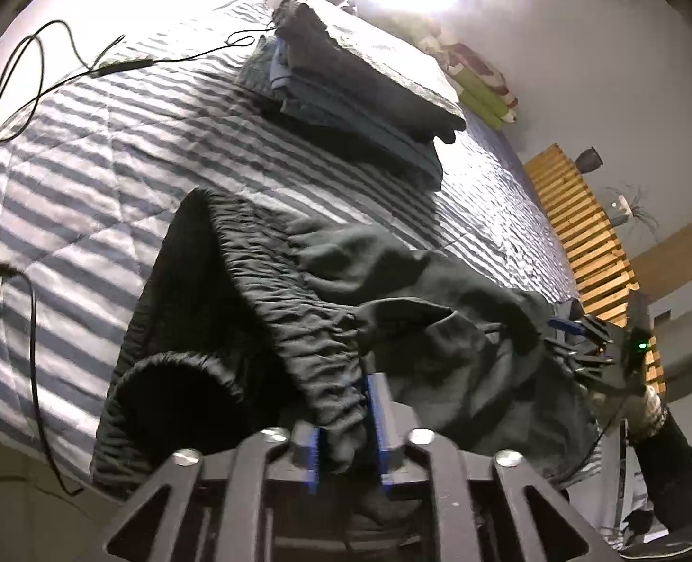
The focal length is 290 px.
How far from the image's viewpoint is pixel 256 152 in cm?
24.7

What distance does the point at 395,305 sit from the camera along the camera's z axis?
0.502ft

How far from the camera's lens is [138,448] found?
0.310 ft

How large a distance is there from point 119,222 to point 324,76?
0.23 m

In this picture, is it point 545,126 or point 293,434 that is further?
point 545,126

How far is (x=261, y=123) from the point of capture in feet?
0.88

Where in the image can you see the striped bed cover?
[85, 169]

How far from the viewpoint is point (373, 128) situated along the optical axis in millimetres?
308

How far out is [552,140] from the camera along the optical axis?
1321mm

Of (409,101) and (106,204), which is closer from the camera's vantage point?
(106,204)

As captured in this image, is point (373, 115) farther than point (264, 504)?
Yes

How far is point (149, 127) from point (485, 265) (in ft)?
1.54

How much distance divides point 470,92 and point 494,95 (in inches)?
5.53

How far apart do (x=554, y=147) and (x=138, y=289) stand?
1978 millimetres

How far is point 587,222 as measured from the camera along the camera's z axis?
100.8cm

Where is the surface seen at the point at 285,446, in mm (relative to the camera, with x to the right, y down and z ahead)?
(-17, 46, 72)

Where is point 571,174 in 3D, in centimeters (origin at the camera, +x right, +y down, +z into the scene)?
(121.1, -60.2, 115.4)

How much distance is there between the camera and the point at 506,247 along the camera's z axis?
0.53 metres
